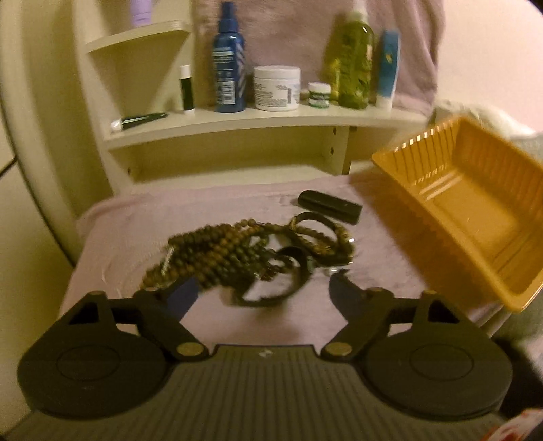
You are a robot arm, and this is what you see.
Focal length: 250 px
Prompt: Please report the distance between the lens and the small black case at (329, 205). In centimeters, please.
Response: Depth: 28.1 centimetres.

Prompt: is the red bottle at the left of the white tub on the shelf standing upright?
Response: It's upright, but it's blue.

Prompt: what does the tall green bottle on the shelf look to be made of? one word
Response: Glass

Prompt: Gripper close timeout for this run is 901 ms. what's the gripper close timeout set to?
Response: The gripper close timeout is 901 ms.

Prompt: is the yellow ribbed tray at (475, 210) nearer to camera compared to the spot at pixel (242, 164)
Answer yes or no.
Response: yes

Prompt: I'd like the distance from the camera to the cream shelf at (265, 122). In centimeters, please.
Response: It's 29.0 centimetres away.

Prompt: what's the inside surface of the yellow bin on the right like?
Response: It has parallel raised ridges running across it.

